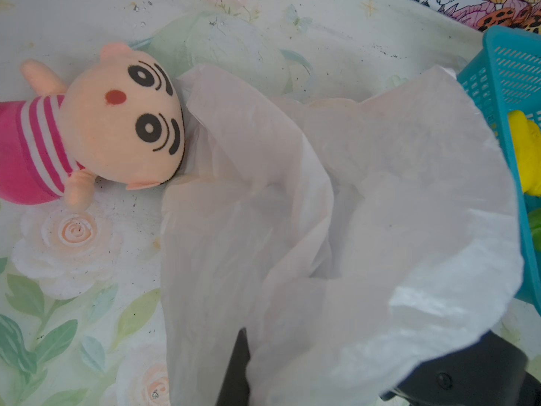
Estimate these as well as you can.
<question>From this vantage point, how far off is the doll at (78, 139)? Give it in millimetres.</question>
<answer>About 193 millimetres.</answer>
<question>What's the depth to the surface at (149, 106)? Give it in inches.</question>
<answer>About 8.3 inches.</answer>
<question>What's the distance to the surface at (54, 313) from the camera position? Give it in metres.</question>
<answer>About 0.231 metres.</answer>
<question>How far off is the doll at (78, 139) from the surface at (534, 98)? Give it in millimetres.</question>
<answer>About 706 millimetres.</answer>
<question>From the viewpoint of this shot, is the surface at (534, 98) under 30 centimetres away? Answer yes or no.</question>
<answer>No.</answer>
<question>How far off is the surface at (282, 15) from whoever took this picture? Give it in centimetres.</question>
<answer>About 38.1 centimetres.</answer>
